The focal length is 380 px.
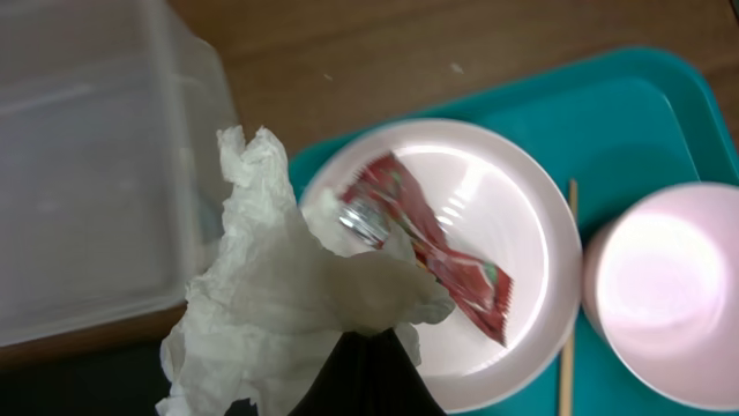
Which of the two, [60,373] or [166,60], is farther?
[60,373]

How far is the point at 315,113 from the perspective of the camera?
0.28m

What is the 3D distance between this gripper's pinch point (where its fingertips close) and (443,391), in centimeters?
17.7

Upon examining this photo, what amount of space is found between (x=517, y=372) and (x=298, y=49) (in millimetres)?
274

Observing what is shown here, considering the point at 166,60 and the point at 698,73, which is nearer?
the point at 166,60

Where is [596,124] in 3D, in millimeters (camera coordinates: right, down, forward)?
(158, -60, 261)

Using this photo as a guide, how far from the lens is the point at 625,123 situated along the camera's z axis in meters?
0.26

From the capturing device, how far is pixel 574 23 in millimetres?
270

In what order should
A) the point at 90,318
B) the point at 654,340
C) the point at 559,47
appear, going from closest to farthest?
the point at 90,318, the point at 654,340, the point at 559,47

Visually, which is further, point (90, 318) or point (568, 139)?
point (568, 139)

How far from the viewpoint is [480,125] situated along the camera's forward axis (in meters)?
0.27

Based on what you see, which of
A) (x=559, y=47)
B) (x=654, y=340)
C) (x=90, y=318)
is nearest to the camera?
(x=90, y=318)

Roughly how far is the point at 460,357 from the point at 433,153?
14.0cm

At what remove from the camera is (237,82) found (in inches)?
11.31

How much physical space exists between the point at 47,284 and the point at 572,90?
0.41 metres

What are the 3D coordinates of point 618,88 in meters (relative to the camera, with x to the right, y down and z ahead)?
(0.174, -0.085, 0.261)

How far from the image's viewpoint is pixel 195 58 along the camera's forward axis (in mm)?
277

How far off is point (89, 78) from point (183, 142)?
187 millimetres

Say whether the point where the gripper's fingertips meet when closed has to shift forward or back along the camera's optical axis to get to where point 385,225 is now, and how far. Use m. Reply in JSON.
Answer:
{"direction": "forward", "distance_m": 0.157}

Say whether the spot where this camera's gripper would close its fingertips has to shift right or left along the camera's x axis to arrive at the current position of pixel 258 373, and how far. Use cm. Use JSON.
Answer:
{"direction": "left", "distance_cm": 3.1}

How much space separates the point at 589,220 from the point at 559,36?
0.13 meters

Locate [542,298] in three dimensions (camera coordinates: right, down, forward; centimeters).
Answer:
(11.4, 5.9, 24.8)

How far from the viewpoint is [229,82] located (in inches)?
11.32

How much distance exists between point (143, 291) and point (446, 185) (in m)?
0.24

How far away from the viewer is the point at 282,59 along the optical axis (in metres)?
0.29

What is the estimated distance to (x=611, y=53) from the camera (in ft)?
0.82

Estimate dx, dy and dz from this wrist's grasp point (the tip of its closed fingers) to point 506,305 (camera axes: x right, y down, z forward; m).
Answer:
(0.085, 0.026, 0.136)
